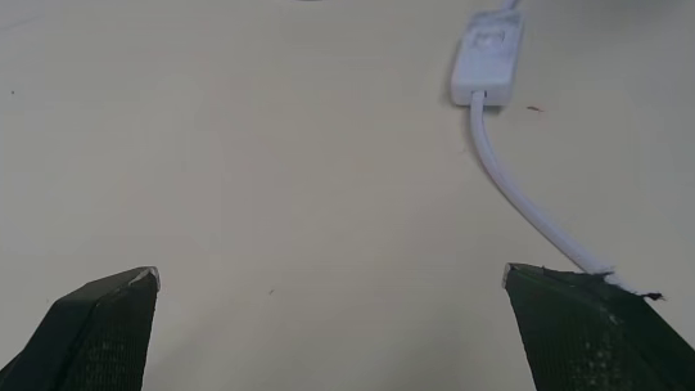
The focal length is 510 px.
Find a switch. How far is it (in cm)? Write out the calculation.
Position in the image: (487, 54)
Edge pixels: (457, 51), (515, 63)
Size in the image = sqrt((515 - 457)**2 + (63 - 51)**2) = 59 px
Physical size ~ 2.5 cm
Depth = focal length * physical size / size in the image = 510 * 2.5 / 59 = 21.6 cm
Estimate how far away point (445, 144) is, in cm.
21.5
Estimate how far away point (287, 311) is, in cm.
15.4
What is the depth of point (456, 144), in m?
0.215
